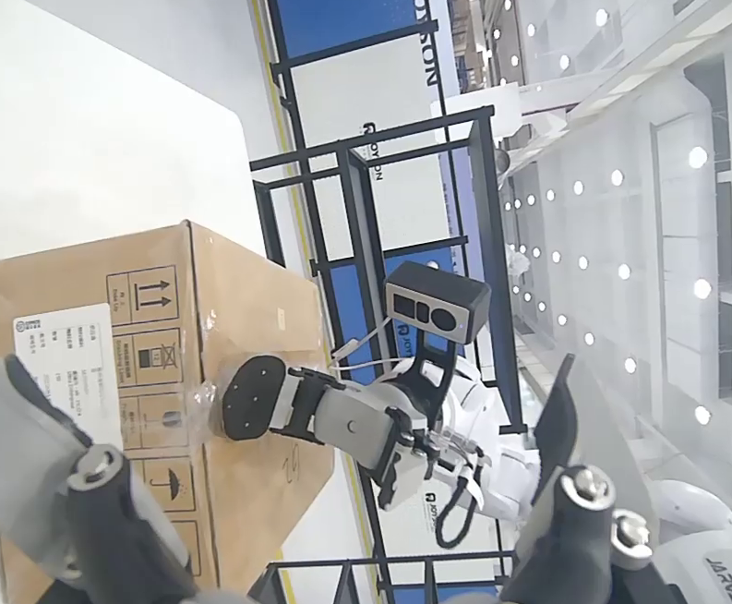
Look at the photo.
From where the picture was taken, the spot at pixel (x=338, y=507) is about 2.9 m away.
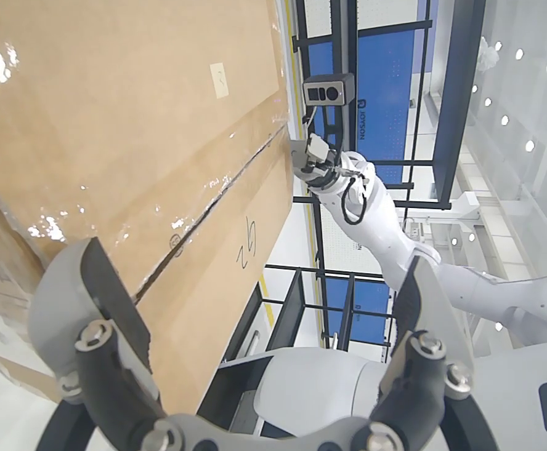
From where the picture was taken, the spot at pixel (x=515, y=175) is about 4.6 m away.
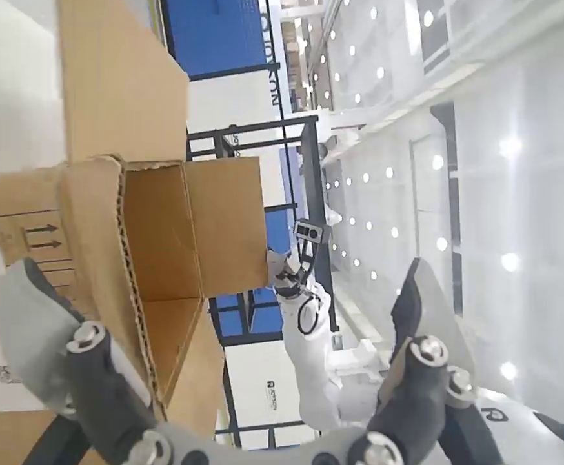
From where the picture was taken, the spot at pixel (x=512, y=316) is about 4.2 m away.
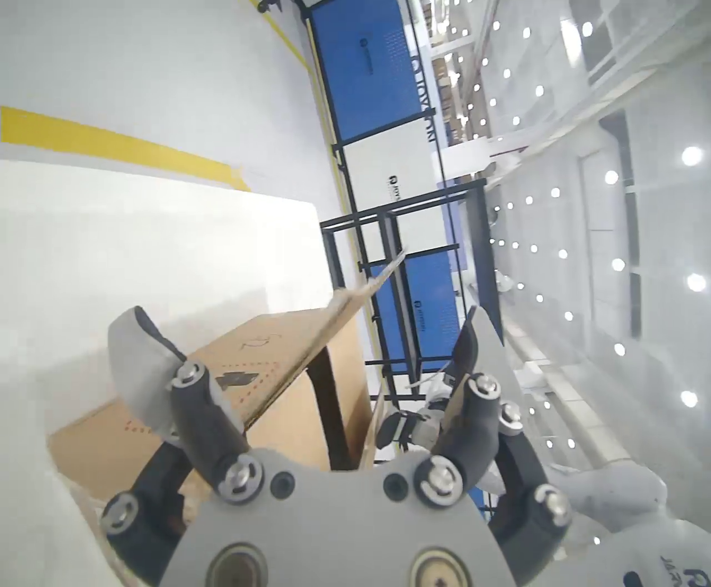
From where the picture was taken, the spot at pixel (x=311, y=142) is about 2.4 m away.
